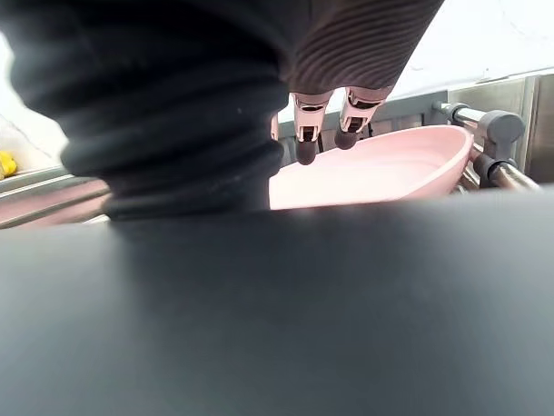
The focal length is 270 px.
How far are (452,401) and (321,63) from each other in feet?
0.214

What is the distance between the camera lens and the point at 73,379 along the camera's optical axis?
2.9cm

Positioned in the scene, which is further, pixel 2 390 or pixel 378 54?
pixel 378 54

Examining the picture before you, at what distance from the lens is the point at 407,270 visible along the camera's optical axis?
0.036 m

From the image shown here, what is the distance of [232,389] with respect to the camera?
0.026 meters

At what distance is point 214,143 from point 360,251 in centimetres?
4.3

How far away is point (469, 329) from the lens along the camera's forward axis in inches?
1.23

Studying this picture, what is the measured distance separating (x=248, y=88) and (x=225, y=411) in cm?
6.4

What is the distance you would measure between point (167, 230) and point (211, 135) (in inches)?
0.95

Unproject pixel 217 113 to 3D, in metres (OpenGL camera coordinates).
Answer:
(-0.014, 0.022, -0.065)

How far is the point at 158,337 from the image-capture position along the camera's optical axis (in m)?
0.032

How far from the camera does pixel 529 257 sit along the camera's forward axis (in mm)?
50

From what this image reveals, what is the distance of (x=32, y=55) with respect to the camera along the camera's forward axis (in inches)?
1.97

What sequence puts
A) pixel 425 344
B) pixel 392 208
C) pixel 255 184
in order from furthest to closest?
pixel 255 184 > pixel 392 208 > pixel 425 344

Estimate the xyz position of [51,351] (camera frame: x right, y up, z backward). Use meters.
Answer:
(-0.028, -0.018, -0.033)

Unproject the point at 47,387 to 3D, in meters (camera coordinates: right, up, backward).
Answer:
(-0.025, -0.019, -0.028)

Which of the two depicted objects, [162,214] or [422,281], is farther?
[162,214]

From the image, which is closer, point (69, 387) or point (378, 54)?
point (69, 387)

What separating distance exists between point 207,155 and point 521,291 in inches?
2.47

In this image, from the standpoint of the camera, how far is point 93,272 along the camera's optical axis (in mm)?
46

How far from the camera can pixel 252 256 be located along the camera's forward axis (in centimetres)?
4.9

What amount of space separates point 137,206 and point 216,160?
2.2 cm

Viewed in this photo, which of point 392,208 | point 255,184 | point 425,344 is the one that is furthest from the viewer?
point 255,184
